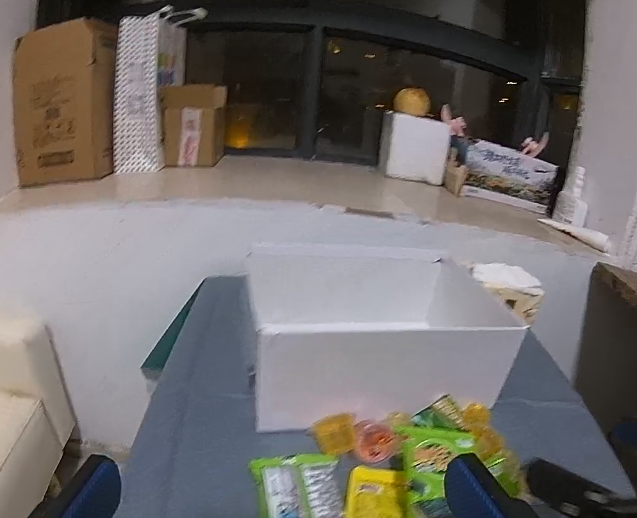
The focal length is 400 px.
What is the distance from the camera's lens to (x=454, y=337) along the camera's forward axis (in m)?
0.358

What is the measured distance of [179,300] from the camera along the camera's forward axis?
0.721 m

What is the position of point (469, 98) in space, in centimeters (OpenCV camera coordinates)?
(49.4, -54.8, 116.1)

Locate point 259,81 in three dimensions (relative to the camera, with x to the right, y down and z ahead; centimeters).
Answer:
(-16.3, -54.6, 110.5)

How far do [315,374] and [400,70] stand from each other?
108.0 centimetres

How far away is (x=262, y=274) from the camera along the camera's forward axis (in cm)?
51.7

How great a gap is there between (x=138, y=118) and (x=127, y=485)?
80.9cm

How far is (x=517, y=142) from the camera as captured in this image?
119.9cm

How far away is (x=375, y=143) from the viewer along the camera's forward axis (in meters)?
1.209

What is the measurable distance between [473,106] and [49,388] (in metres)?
1.444

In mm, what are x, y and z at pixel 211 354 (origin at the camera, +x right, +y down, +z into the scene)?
(-133, 117, 465)

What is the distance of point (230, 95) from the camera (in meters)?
1.113

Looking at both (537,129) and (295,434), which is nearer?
(295,434)

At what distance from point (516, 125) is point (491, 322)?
3.410ft

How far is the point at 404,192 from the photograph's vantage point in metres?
0.902

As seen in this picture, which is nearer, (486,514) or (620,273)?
(486,514)

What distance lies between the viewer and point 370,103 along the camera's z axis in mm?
1156

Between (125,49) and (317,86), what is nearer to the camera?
(125,49)

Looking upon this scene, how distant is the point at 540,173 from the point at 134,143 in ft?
3.506

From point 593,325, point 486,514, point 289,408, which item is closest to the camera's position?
point 486,514

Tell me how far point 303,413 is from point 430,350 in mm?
137

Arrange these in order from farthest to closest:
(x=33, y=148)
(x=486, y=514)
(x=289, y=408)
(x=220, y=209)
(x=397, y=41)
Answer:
(x=397, y=41), (x=33, y=148), (x=220, y=209), (x=289, y=408), (x=486, y=514)

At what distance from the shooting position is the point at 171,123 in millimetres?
891
